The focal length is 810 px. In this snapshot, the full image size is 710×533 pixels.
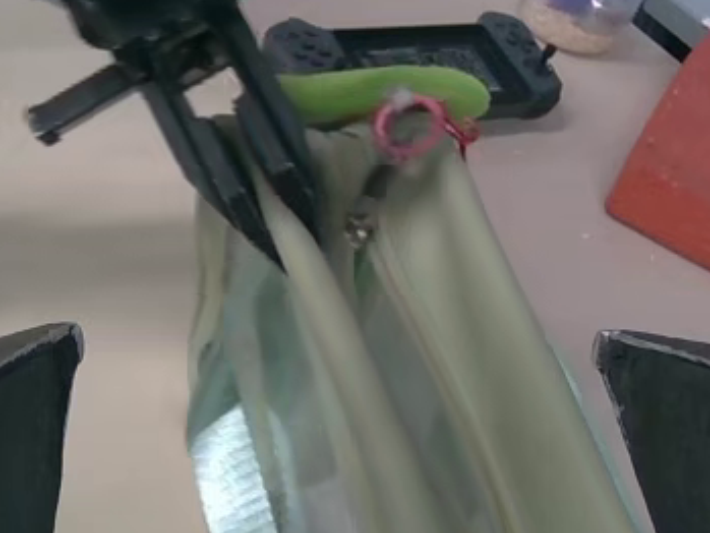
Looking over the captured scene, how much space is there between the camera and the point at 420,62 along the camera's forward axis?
22.10 inches

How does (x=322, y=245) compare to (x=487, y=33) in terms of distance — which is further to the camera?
(x=487, y=33)

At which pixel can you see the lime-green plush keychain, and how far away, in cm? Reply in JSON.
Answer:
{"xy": [379, 94], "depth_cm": 25.2}

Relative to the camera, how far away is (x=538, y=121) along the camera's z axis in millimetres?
598

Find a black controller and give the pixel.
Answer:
[424, 51]

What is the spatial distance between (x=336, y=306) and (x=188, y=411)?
17.2 centimetres

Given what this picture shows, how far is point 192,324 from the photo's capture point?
38.2cm

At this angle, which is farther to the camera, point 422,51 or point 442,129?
point 422,51

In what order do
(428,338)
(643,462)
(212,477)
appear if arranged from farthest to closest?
(212,477) > (428,338) > (643,462)

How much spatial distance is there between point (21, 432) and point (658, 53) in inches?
28.53

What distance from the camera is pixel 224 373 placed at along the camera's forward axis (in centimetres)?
31.3

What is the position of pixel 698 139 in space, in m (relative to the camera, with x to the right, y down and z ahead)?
(0.225, -0.084, 0.550)

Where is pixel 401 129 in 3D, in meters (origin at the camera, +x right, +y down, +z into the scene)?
(0.014, -0.041, 0.243)

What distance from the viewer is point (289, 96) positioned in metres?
0.23

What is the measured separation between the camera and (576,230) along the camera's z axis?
0.52m

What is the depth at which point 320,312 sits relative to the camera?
0.666 feet

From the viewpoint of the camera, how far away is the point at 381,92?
0.25 m

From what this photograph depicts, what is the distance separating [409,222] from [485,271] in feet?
0.10
